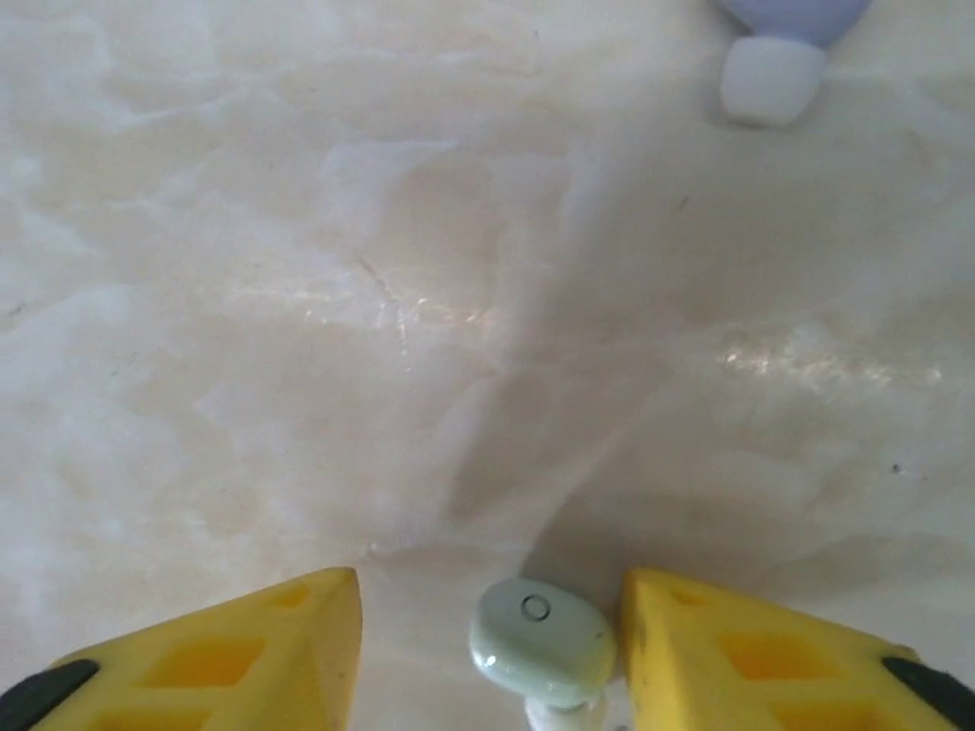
Relative move from jaws to the lilac earbud at <780, 57>?
Right: 3.5 cm; up: 7.6 cm; forward: 1.3 cm.
